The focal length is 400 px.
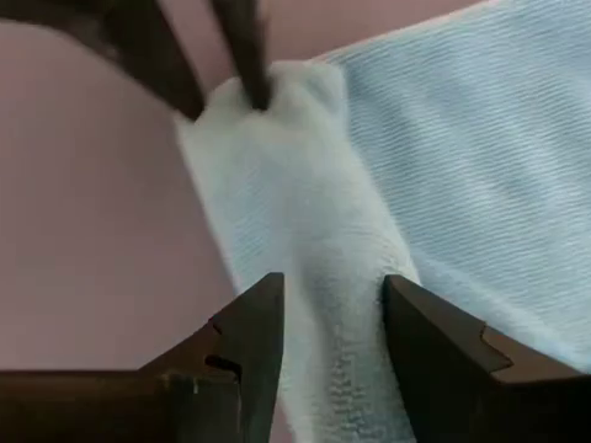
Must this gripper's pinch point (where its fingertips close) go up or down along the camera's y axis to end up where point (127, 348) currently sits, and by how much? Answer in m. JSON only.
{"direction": "down", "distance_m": 0.032}

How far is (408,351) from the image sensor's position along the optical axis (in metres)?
0.086

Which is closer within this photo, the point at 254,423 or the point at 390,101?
the point at 254,423

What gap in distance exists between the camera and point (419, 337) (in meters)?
0.080

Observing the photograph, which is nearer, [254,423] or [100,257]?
[254,423]

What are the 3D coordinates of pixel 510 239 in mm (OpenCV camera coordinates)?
(79, 7, 147)

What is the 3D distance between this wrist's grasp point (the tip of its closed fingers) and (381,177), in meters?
0.061

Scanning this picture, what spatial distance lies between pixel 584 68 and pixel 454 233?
0.266 ft

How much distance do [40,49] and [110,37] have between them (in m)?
0.111

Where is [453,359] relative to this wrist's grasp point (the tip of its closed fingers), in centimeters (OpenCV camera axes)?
(1.7, 0.4, -4.2)

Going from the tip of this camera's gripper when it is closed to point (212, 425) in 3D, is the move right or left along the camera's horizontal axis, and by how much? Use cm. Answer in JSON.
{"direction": "left", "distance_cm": 1.9}

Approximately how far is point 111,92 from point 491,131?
0.550 ft

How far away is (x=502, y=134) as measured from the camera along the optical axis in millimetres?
153

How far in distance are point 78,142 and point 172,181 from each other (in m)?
0.051

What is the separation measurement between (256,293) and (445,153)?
0.101 m

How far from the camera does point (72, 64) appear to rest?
191 millimetres

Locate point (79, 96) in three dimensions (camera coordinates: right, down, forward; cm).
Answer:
(-10.2, -5.9, 18.7)

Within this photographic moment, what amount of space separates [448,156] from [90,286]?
0.505 ft

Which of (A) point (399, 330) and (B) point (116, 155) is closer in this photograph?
(A) point (399, 330)

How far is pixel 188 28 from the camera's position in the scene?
18.3cm

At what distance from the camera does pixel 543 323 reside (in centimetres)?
14.3

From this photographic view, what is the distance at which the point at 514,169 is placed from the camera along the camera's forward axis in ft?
0.496

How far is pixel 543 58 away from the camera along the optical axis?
0.501ft

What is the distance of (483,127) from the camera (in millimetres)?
154

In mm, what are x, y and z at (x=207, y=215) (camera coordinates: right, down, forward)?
(-37, -2, 169)
